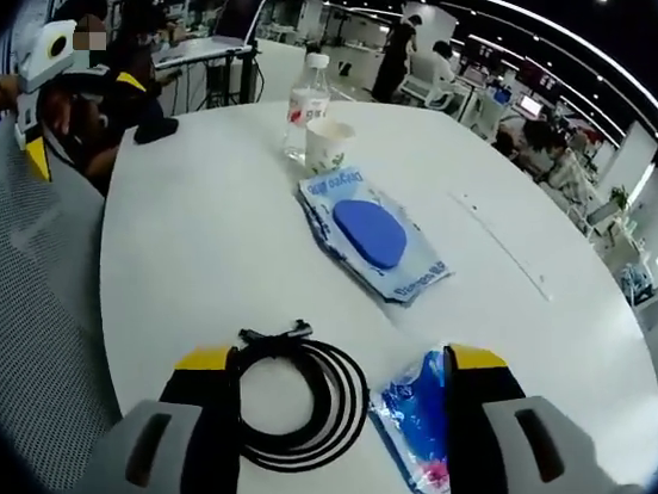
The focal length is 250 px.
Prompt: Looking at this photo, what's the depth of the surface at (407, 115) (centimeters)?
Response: 74.3 centimeters.

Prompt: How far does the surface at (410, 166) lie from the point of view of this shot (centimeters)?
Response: 48.0 centimeters.

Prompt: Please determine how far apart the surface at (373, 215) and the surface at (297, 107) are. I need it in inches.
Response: 7.8 inches.

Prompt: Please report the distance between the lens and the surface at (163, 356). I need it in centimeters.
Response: 17.3 centimeters.

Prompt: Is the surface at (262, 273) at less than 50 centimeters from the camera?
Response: Yes.

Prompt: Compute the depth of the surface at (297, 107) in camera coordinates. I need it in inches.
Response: 13.2 inches.

